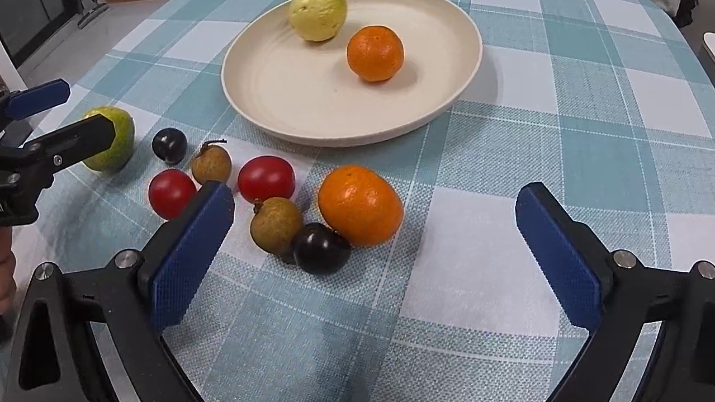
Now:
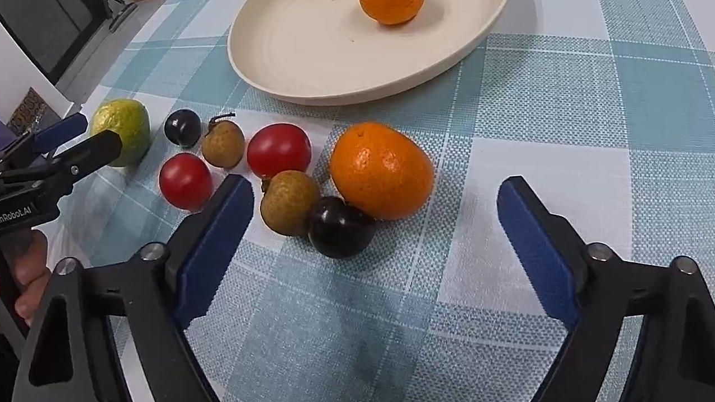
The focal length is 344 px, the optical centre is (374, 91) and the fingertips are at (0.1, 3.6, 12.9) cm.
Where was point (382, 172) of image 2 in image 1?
[366, 206]
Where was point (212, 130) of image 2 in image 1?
[204, 153]
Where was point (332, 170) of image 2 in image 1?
[320, 201]
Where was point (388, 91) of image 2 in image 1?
[366, 140]
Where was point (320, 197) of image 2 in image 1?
[305, 223]
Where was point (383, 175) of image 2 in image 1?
[366, 209]
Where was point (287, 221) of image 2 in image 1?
[276, 241]
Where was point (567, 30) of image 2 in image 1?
[522, 103]
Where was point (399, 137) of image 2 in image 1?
[379, 179]
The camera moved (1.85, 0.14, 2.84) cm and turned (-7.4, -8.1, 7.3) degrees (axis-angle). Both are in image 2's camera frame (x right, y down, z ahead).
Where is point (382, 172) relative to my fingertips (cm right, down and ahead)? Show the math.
In image 1: (366, 206)
Lens distortion: small
Corrected for the turn = (366, 206) rotated by (7.4, 8.1, -7.3) degrees = (426, 156)
Disparity in x = 426 - 382 = 44 px
Pixels from centre = 426 - 374 = 52 px
Depth = (focal length * move right - pixels from centre * move ahead) / disparity = (344 * 1.85 - 52 * 2.84) / 44 = (636.4 - 147.68) / 44 = 488.72 / 44 = 11.1 cm
Right of the camera = (x - centre x) * depth / focal length = (382 - 374) * 11.1 / 344 = 0.3 cm
Down from the camera = (y - centre y) * depth / focal length = (172 - 91) * 11.1 / 344 = 2.6 cm
Offset = (right, down, depth) - fingertips = (0.3, 2.6, 11.1) - (0.1, 3.6, 12.9) = (0.2, -1.0, -1.8) cm
Between the fingers? maybe
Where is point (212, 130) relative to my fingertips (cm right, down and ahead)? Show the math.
In image 1: (204, 153)
Lens distortion: significant, but it mostly cancels in the depth
Corrected for the turn = (204, 153) rotated by (7.4, 8.1, -7.3) degrees = (269, 122)
Disparity in x = 269 - 212 = 57 px
Pixels from centre = 269 - 374 = -105 px
Depth = (focal length * move right - pixels from centre * move ahead) / disparity = (344 * 1.85 - (-105) * 2.84) / 57 = (636.4 - (-298.2)) / 57 = 934.6 / 57 = 16.4 cm
Right of the camera: about -8.5 cm
Down from the camera: about 2.0 cm
Offset = (right, down, depth) - fingertips = (-8.5, 2.0, 16.4) - (0.1, 3.6, 12.9) = (-8.6, -1.6, 3.5) cm
Between the fingers? no
